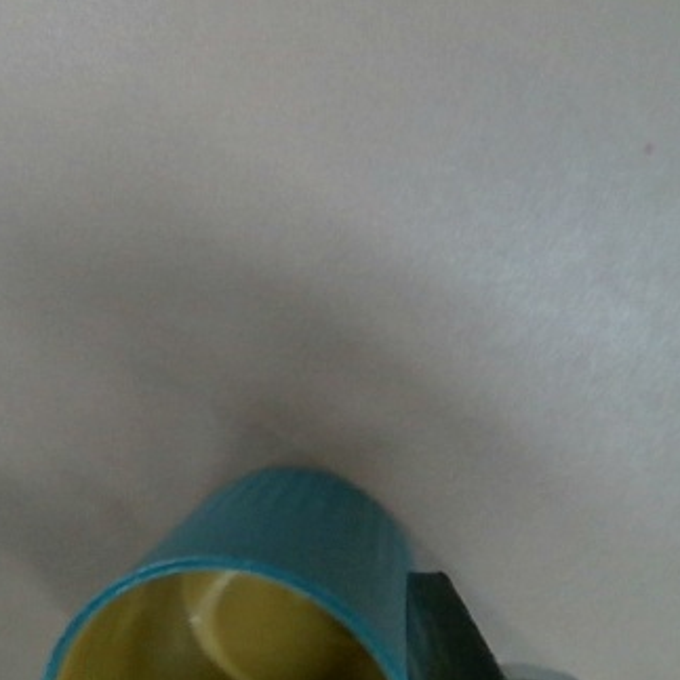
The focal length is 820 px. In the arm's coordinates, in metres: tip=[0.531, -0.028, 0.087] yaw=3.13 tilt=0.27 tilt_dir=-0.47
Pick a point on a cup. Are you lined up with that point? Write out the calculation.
Cup: pixel (278, 554)
Spot straight below the gripper: (264, 489)
Error right in the image: about 0.020 m
Error up in the image: about 0.007 m, after correcting for the viewing angle (in raw pixels, the point is below the landing spot)
Image right, in the arm's axes = (cos(yaw), sin(yaw)) = (cos(3.13), sin(3.13)) = (-1.000, 0.012)
Image up, in the arm's axes = (-sin(yaw), cos(yaw)) = (-0.012, -1.000)
Move = error right * image right + error up * image up = 0.020 * (-1.000, 0.012) + 0.007 * (-0.012, -1.000) = (-0.020, -0.007) m
New position = tip + move = (0.531, -0.028) + (-0.020, -0.007) = (0.511, -0.035) m
Length of the move = sqrt((-0.020)^2 + (-0.007)^2) = 0.021 m
Lined up (within 0.02 m)? 0.021 >= 0.02, so no
